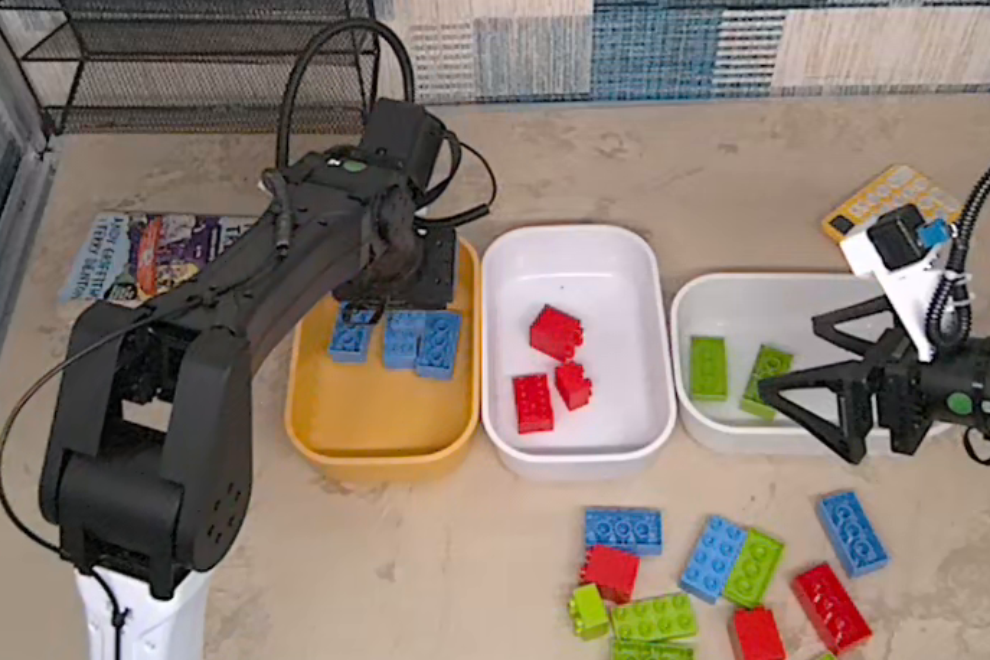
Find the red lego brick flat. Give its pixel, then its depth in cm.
(535, 395), 97.9 cm
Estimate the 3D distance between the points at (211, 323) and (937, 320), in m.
0.43
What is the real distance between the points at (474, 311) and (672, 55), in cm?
43.0
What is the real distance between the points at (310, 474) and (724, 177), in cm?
53.3
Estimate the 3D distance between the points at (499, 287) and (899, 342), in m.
0.45
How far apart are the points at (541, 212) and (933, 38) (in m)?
0.49
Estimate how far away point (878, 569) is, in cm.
89.2
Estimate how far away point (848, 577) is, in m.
0.89
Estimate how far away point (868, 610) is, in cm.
87.0
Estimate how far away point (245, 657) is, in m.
0.85
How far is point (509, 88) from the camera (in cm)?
126.0
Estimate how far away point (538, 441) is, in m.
0.97
